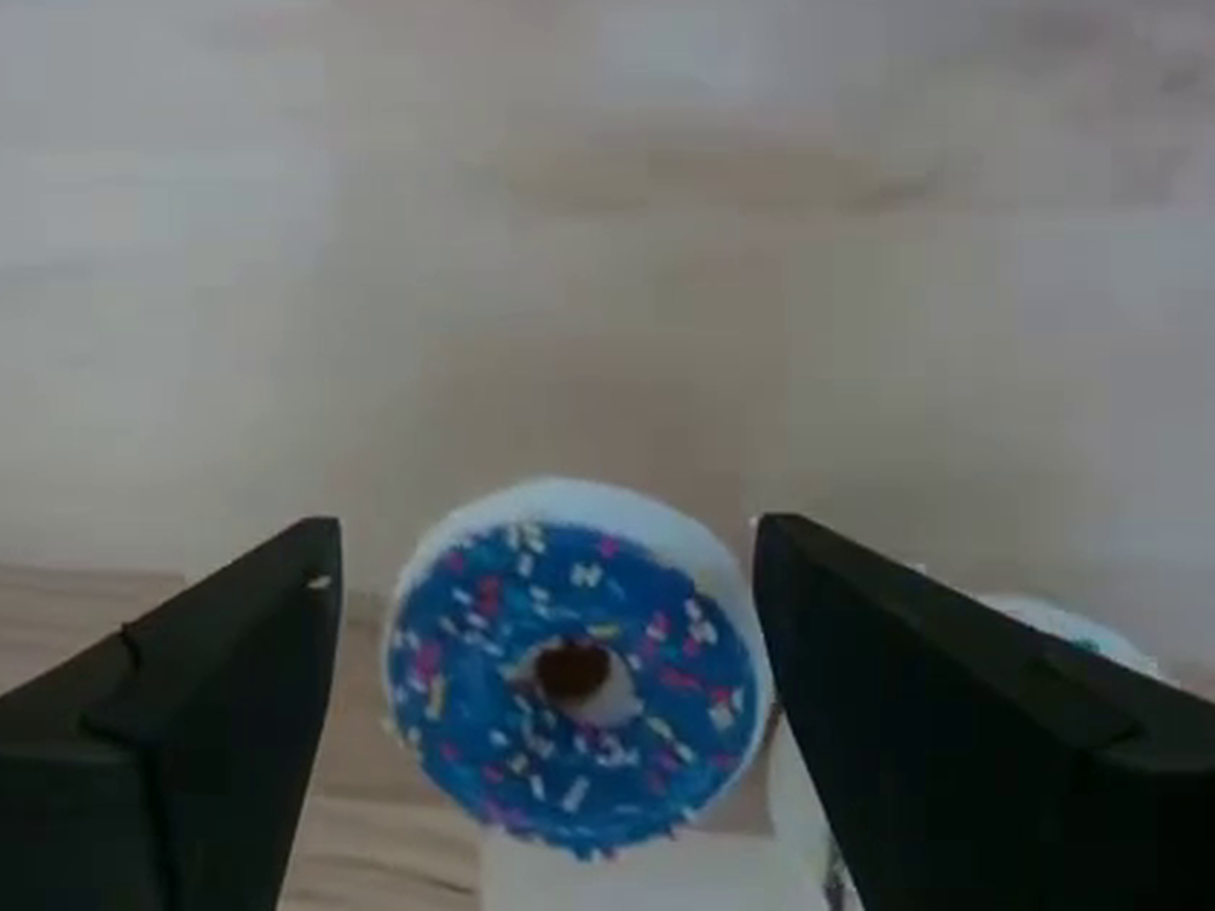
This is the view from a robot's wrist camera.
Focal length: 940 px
Operator: gripper aperture needed for the small blue donut, in mm?
Robot: 43
Operator: distance from camera to the small blue donut, in mm?
Robot: 114
